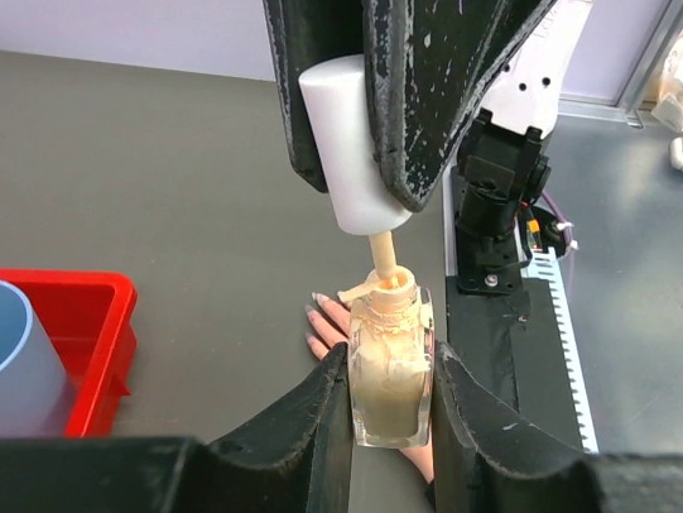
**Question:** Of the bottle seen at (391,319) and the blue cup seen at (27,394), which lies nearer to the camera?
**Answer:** bottle

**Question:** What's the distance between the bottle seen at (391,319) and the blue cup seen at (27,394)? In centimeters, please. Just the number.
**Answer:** 30.7

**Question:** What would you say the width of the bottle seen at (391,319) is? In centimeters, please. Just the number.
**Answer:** 2.0

